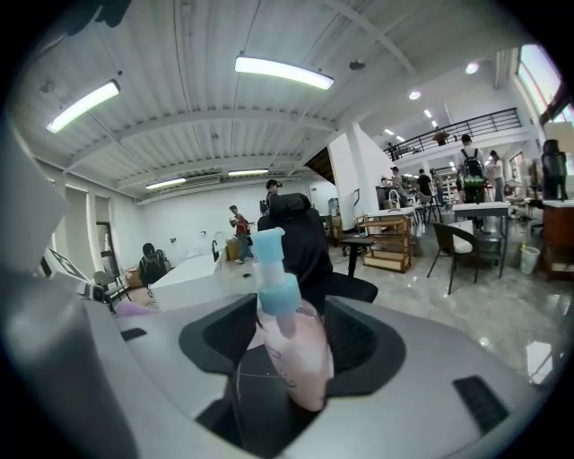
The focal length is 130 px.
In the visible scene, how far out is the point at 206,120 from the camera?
5.214 feet

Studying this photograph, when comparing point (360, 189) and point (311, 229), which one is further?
point (360, 189)

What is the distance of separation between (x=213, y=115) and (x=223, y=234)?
12.070 feet

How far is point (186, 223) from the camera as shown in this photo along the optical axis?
4014mm

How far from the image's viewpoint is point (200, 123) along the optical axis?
1.606m

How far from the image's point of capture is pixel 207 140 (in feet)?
7.630

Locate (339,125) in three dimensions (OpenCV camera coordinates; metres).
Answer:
(1.072, -2.294, 2.410)

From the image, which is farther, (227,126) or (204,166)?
(204,166)

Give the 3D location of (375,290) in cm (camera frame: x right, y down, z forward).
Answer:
(52.6, 37.3, 71.7)

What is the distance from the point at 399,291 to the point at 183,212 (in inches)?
226.61

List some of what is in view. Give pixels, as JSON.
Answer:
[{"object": "soap dispenser", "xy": [291, 354]}]

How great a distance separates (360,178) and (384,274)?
1.760 meters

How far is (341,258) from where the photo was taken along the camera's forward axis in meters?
2.555

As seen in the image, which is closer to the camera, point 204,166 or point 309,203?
point 309,203

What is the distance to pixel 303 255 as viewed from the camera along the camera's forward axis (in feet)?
3.260

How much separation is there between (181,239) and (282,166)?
4404 millimetres

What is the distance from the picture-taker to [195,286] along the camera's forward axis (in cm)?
117.2

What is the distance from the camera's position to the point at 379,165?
3707mm
